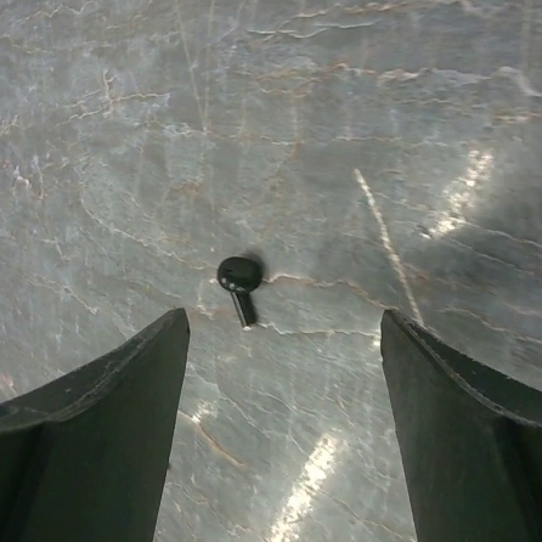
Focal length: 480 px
* **the black earbud at pixel (240, 275) lateral position vs fingertips:** left: 0.7 in
* **forward distance from the fingertips along the gripper's pointing direction to the black earbud at pixel (240, 275):** 1.5 in
